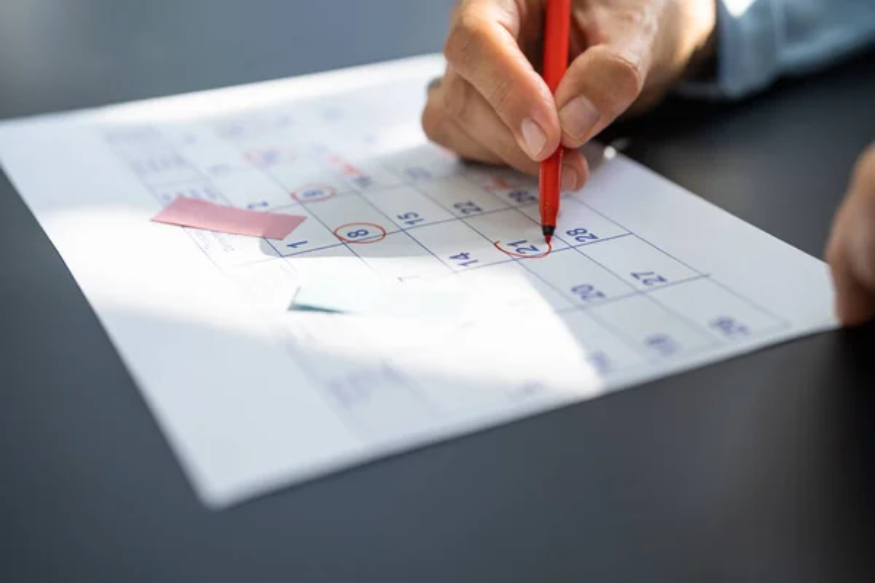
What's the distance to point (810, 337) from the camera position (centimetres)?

42.9

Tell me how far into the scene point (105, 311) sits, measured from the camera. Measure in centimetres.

44.1

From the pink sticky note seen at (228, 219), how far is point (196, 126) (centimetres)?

9.2

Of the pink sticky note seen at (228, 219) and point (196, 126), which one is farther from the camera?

point (196, 126)

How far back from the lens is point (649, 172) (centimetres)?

53.3

